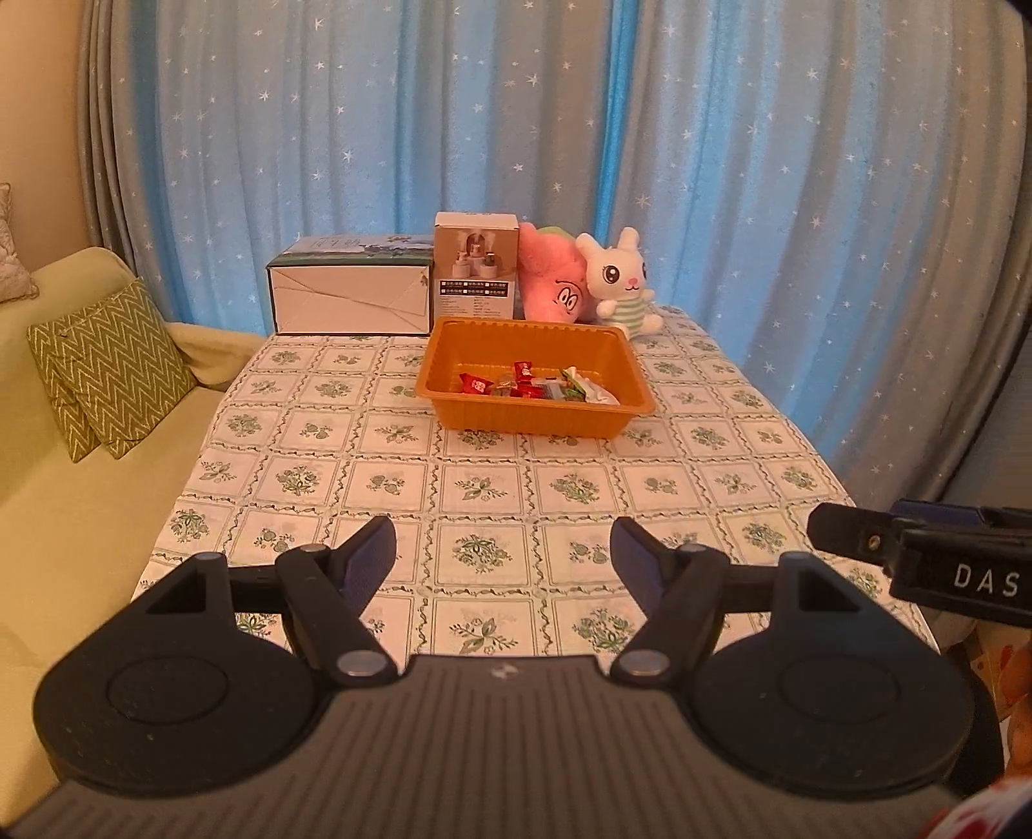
Judging from the image, how far is the green cushion at 116,356 from the tray at 464,344?

97.4 cm

Which has the larger distance to the camera, the tray at 464,344 or the green cushion at 116,356?

The green cushion

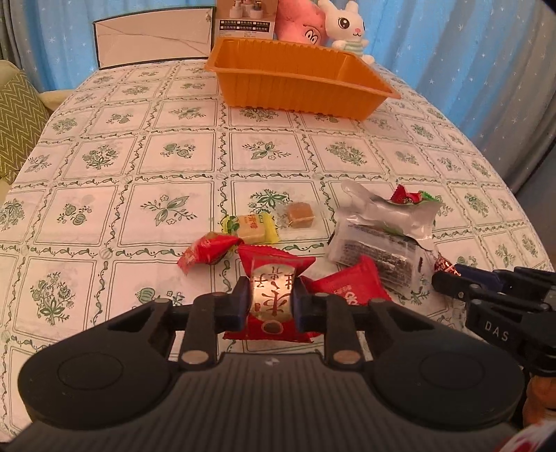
Judging from the image, how far is the small brown cube at 300,212 from the white rabbit toy at 344,25?

51.1 cm

Which has the larger distance to the camera, the small brown cube at 300,212 or the white rabbit toy at 344,25?

The white rabbit toy

